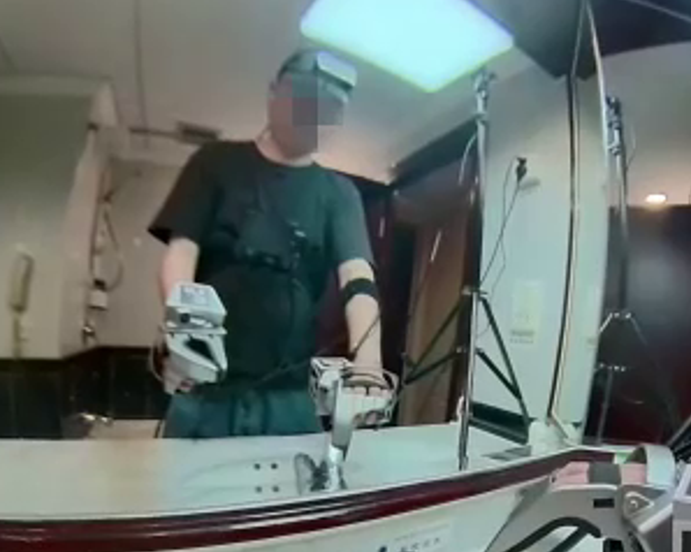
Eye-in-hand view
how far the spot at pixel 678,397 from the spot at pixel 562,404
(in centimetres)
roughly 30.6 centimetres
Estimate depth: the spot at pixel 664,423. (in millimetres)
That's 602 millimetres.
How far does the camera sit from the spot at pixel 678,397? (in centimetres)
Estimated at 59.8 centimetres.
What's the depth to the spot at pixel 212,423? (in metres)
Approximately 0.791 metres.
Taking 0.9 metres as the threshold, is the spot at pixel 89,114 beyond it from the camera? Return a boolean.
true
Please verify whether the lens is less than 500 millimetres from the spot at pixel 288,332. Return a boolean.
false
